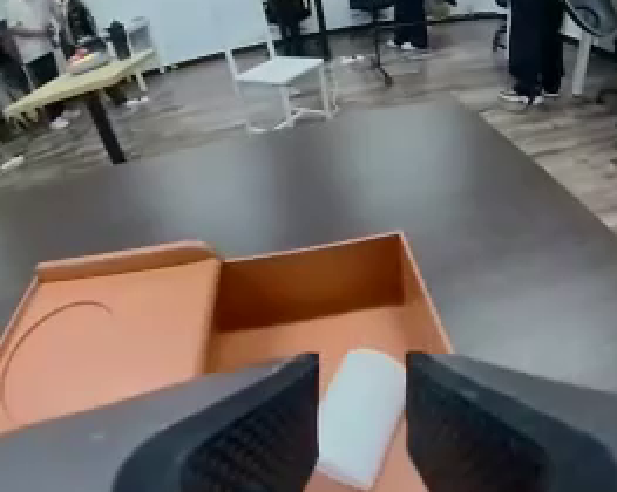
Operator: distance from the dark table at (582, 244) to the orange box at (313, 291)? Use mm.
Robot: About 234 mm apart.
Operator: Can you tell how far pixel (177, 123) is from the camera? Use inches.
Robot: 111.0 in from the camera.
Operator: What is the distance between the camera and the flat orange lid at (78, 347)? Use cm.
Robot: I'd estimate 19.5 cm.
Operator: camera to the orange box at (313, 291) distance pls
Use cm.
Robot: It's about 25.5 cm away.
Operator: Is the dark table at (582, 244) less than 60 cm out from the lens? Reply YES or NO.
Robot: YES
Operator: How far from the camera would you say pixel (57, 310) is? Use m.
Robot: Estimated at 0.218 m.
